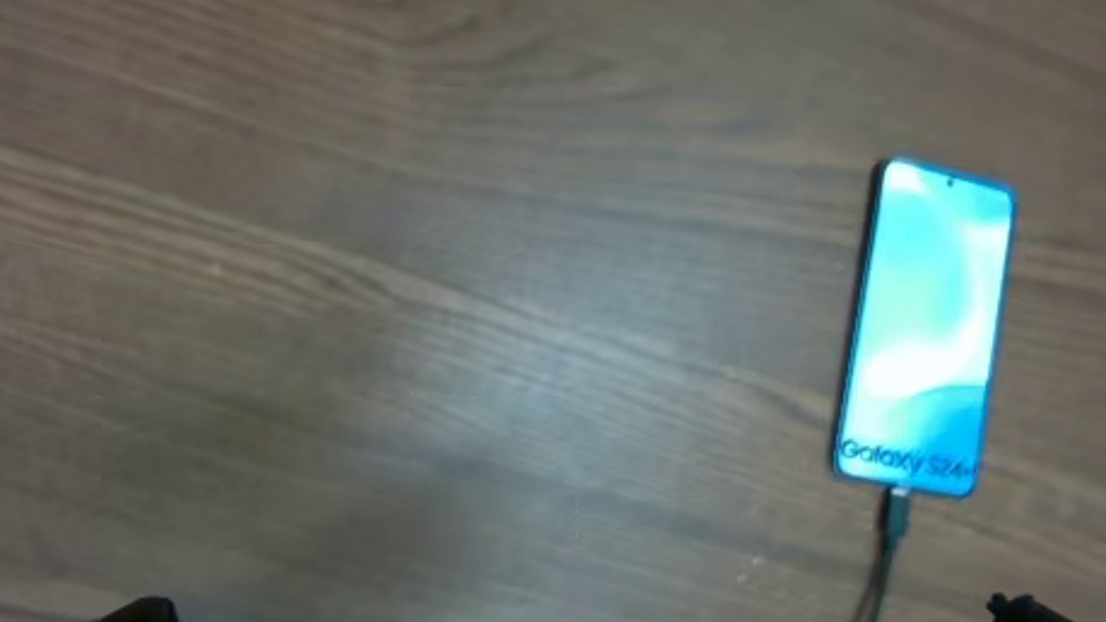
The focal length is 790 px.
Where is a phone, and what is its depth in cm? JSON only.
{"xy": [940, 225], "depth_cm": 38.2}
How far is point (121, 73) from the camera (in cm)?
32.5
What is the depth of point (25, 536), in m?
0.311
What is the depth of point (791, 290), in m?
0.376
